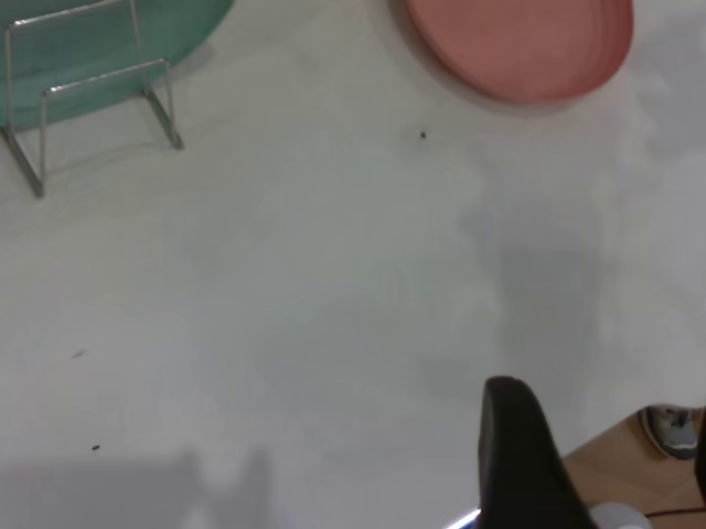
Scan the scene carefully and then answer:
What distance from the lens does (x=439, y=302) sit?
1.473 ft

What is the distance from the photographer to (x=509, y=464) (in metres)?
0.096

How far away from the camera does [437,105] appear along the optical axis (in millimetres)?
487

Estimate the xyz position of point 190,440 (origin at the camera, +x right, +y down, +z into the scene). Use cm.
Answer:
(-9.4, 9.3, 37.7)

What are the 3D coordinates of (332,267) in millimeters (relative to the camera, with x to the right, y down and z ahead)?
(-18, -3, 430)

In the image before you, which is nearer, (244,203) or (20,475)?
(20,475)

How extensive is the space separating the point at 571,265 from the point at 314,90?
0.221 metres

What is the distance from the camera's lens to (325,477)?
39.6 centimetres

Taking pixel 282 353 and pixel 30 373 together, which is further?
pixel 282 353

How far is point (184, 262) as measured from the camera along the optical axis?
400mm

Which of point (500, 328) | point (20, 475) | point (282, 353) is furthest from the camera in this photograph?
point (500, 328)

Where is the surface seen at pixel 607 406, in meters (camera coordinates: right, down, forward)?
(0.171, 0.093, 0.471)

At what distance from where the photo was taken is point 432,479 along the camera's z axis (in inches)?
16.42

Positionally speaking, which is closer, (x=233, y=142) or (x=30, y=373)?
(x=30, y=373)

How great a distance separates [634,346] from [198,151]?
333mm

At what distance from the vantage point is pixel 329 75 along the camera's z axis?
0.464 m

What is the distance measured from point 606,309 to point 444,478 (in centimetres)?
17.7

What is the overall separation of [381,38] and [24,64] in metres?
0.234

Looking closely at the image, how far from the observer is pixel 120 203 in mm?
397

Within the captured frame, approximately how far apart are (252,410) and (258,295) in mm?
68

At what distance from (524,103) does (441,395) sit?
23.3 centimetres

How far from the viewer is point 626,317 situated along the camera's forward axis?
0.495 meters

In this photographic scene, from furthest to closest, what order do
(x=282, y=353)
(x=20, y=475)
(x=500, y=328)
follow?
(x=500, y=328)
(x=282, y=353)
(x=20, y=475)
